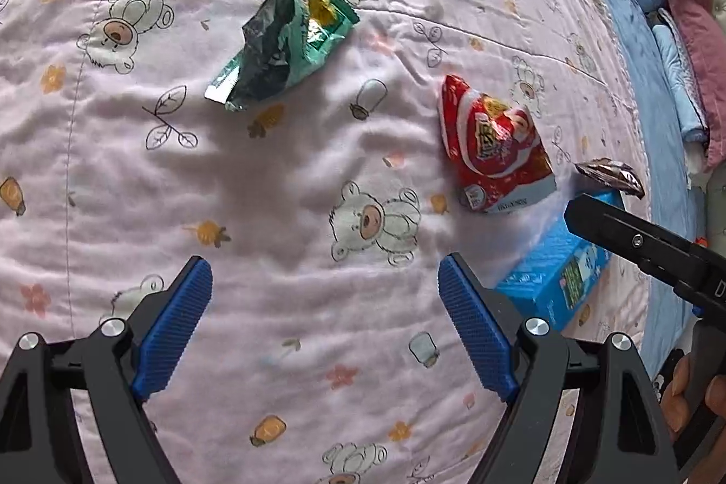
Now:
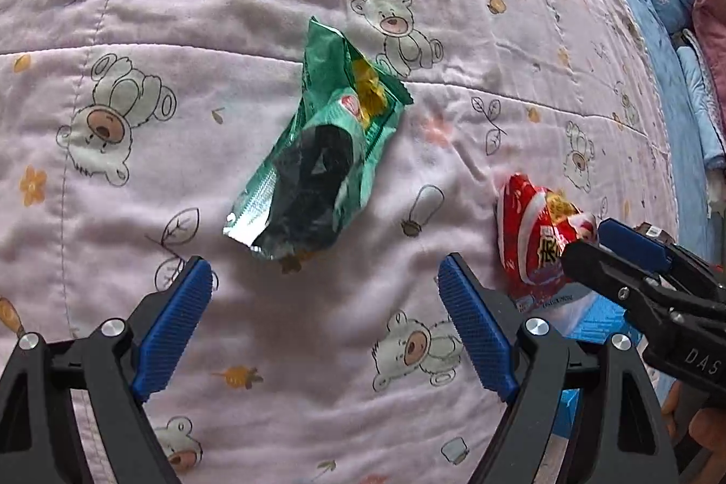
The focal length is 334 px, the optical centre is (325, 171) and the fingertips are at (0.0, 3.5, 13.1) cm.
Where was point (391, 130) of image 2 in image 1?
[339, 36]
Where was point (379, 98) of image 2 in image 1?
[330, 12]
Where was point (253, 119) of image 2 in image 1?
[231, 27]
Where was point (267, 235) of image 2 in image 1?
[237, 91]
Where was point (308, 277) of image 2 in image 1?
[271, 141]
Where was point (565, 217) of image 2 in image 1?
[501, 112]
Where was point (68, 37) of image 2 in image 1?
out of view
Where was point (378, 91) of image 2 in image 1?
[329, 8]
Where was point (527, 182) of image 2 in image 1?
[460, 80]
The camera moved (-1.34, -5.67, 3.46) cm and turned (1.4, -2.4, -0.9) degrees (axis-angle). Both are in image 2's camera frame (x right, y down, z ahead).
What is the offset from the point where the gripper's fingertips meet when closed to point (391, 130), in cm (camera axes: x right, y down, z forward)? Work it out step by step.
Same point in image 1: (339, 36)
Lens distortion: too large to triangulate
Depth by eye ≈ 15.5 cm
Right of the camera = (x − centre x) × depth ÷ focal length = (391 − 325) × 15.5 ÷ 334 = 3.1 cm
Down from the camera = (y − centre y) × depth ÷ focal length = (130 − 171) × 15.5 ÷ 334 = -1.9 cm
From the fingertips = (right, down, depth) − fingertips = (3.1, -1.9, 15.5) − (0.0, 3.5, 13.1) = (3.1, -5.4, 2.4) cm
Is that point where the fingertips would close? no
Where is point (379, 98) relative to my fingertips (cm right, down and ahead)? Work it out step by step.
Same point in image 1: (330, 12)
Lens distortion: too large to triangulate
Depth by eye ≈ 15.2 cm
Right of the camera ≈ 2.6 cm
Down from the camera ≈ -3.4 cm
From the fingertips = (right, down, depth) − fingertips = (2.6, -3.4, 15.2) − (0.0, 3.5, 13.1) = (2.6, -6.9, 2.1) cm
Is that point where the fingertips would close? no
